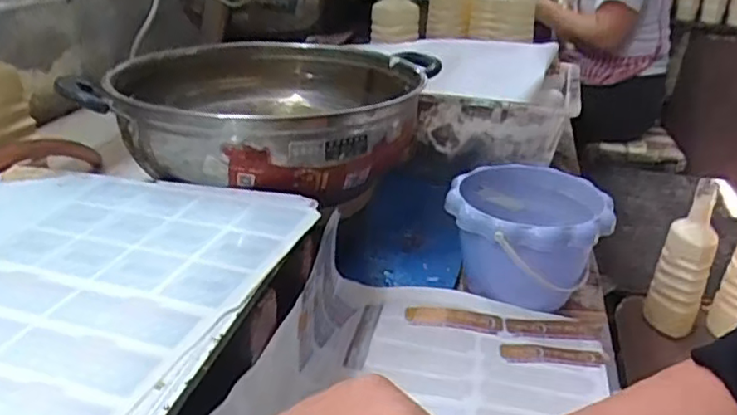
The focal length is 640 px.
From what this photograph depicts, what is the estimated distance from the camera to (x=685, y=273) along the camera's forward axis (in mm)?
1012

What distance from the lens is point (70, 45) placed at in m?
1.134

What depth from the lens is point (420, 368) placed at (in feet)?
1.824

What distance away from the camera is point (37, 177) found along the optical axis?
587mm

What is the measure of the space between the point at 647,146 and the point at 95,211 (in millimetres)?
1944

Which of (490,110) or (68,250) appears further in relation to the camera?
(490,110)

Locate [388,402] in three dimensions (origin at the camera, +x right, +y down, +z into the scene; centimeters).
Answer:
(0.5, 5.2, 17.0)

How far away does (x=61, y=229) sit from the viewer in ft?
1.626

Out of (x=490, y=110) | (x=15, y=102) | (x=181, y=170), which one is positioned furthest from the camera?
(x=490, y=110)

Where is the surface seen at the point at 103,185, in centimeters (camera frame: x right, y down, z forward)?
(-23.8, -2.0, 57.0)

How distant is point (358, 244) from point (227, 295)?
0.291m

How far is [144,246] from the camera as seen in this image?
0.472 m

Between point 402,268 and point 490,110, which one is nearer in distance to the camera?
point 402,268

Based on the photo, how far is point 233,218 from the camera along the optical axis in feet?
1.677

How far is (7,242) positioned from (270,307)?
0.209m

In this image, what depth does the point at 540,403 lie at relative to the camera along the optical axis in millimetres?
526

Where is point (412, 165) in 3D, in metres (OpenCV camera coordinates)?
(0.062, -0.060, 0.909)

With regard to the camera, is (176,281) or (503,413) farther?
(503,413)

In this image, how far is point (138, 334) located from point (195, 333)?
0.112 ft

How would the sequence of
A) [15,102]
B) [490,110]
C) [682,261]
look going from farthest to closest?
[682,261] → [490,110] → [15,102]

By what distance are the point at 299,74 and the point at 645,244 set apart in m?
0.890

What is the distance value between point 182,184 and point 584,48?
2206mm

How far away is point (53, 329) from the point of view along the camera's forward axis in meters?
0.389
